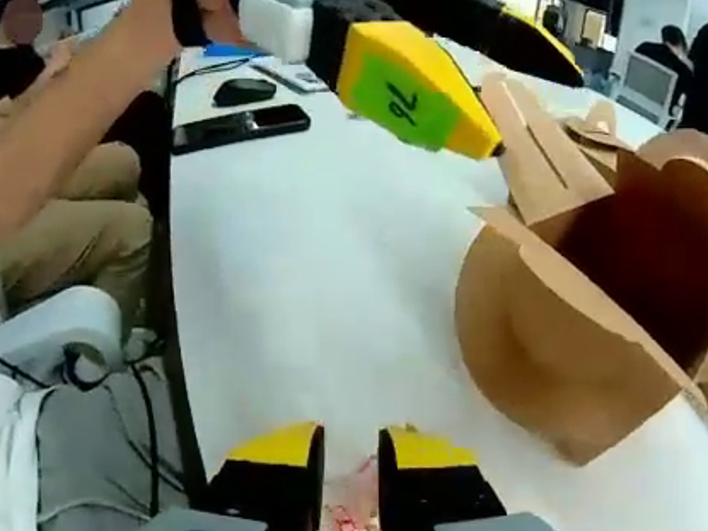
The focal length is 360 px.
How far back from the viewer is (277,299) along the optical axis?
212 millimetres

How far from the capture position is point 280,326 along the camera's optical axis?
19.7 centimetres

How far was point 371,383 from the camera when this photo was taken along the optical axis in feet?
0.569

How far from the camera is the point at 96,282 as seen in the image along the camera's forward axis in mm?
534

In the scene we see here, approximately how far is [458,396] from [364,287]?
0.089m

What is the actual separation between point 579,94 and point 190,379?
3.339 feet

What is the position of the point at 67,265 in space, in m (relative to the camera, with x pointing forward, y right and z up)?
(0.479, -0.499, -0.003)

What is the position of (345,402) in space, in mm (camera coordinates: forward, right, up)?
(165, -4, -66)

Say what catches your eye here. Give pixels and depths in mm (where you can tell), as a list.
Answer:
- phone (244,130): 378 mm
- open brown paper box (616,308)
- white table (309,291): 218 mm
- chair (53,325): 260 mm
- mouse (244,91): 471 mm

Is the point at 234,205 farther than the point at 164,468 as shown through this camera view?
Yes

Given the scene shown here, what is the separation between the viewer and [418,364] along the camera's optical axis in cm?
18.2

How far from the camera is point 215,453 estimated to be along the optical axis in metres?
0.141

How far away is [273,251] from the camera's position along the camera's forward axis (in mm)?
243

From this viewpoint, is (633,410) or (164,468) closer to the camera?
(633,410)

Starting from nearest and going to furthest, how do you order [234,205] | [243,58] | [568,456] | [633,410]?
[633,410], [568,456], [234,205], [243,58]

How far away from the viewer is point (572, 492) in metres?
0.124

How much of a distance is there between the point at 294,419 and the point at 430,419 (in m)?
0.065

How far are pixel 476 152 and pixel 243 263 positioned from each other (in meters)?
0.186
